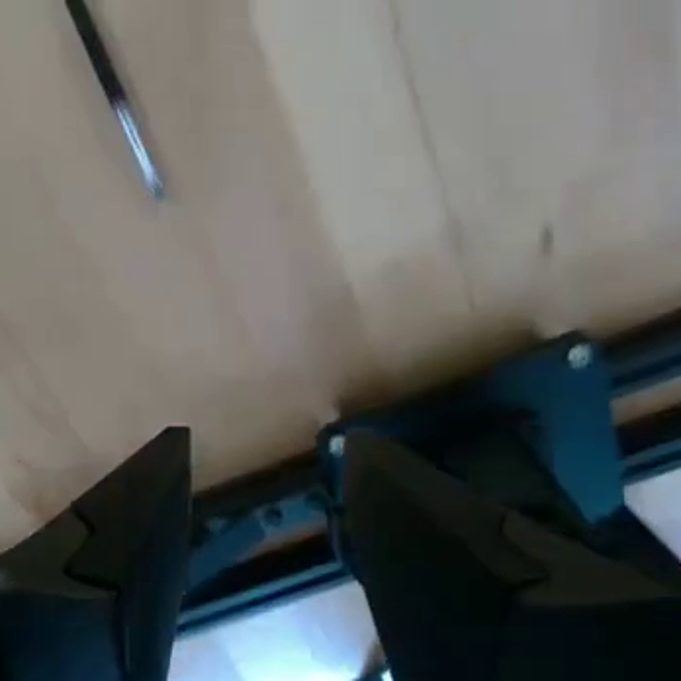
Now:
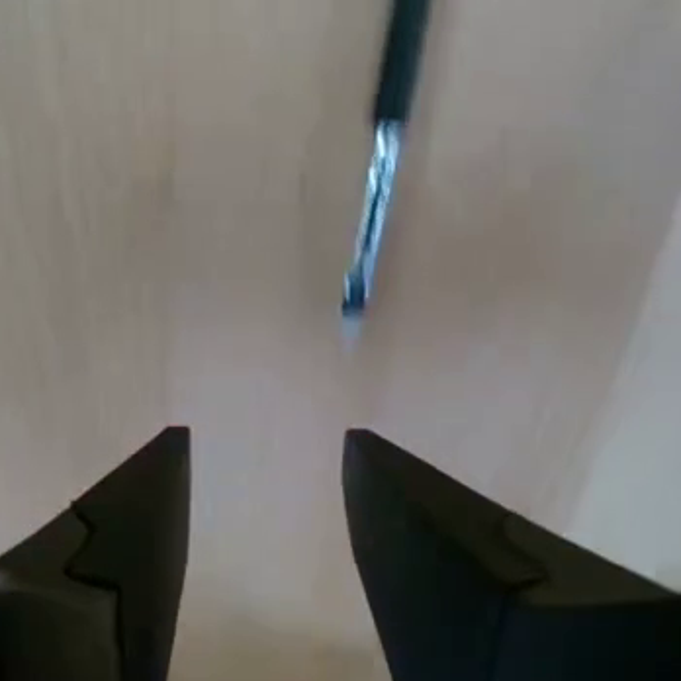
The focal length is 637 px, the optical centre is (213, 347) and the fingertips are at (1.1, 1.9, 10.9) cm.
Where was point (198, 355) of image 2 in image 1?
[105, 259]
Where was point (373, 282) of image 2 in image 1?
[161, 179]
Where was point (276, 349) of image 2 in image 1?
[137, 234]
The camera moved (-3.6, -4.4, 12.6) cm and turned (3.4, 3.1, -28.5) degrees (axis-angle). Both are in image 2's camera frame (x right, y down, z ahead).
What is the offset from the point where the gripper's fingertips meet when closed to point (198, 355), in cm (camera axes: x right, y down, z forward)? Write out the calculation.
In image 1: (105, 259)
Lens distortion: small
Corrected for the turn = (105, 259) rotated by (-3.4, -3.1, 28.5) degrees = (118, 246)
Disparity in y = 246 - 355 = -109 px
Pixels from centre = 246 - 347 = -101 px
Depth = (focal length * move down - pixels from centre * move ahead) / disparity = (637 * (-4.4) - (-101) * 12.6) / (-109) = (-2802.8 - (-1272.6)) / (-109) = -1530.2 / (-109) = 14.0 cm
Right of the camera = (x - centre x) * depth / focal length = (198 - 213) * 14.0 / 637 = -0.3 cm
Down from the camera = (y - centre y) * depth / focal length = (355 - 347) * 14.0 / 637 = 0.2 cm
Offset = (right, down, depth) - fingertips = (-0.3, 0.2, 14.0) - (1.1, 1.9, 10.9) = (-1.4, -1.7, 3.1) cm
Between the fingers? no
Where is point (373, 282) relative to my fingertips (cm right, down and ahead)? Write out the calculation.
In image 1: (161, 179)
Lens distortion: small
Corrected for the turn = (161, 179) rotated by (-3.4, -3.1, 28.5) degrees = (205, 204)
Disparity in x = 205 - 373 = -168 px
Pixels from centre = 205 - 213 = -8 px
Depth = (focal length * move right - pixels from centre * move ahead) / disparity = (637 * (-3.6) - (-8) * 12.6) / (-168) = (-2293.2 - (-100.8)) / (-168) = -2192.4 / (-168) = 13.1 cm
Right of the camera = (x - centre x) * depth / focal length = (373 - 213) * 13.1 / 637 = 3.3 cm
Down from the camera = (y - centre y) * depth / focal length = (282 - 347) * 13.1 / 637 = -1.3 cm
Offset = (right, down, depth) - fingertips = (3.3, -1.3, 13.1) - (1.1, 1.9, 10.9) = (2.2, -3.2, 2.2) cm
Between the fingers? no
